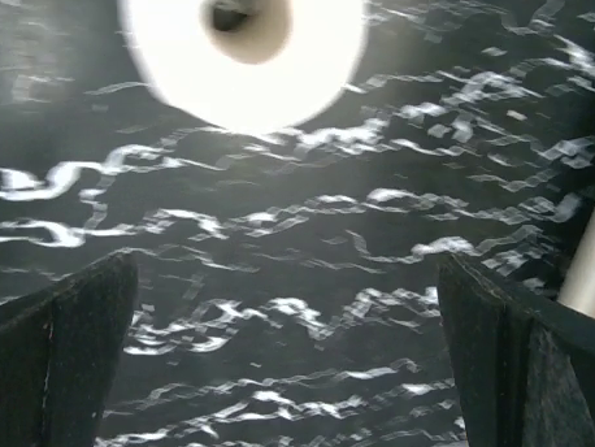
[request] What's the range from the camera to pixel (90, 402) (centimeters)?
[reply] 11.7 centimeters from the camera.
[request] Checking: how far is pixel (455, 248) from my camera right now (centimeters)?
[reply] The camera is 45.2 centimeters from pixel (455, 248).
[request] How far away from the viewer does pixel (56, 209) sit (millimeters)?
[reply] Roughly 350 millimeters from the viewpoint.
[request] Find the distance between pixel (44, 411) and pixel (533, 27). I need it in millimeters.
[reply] About 389 millimeters apart.
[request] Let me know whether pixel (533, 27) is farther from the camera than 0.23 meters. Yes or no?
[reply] Yes
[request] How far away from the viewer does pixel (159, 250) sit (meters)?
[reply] Estimated at 0.383 meters.
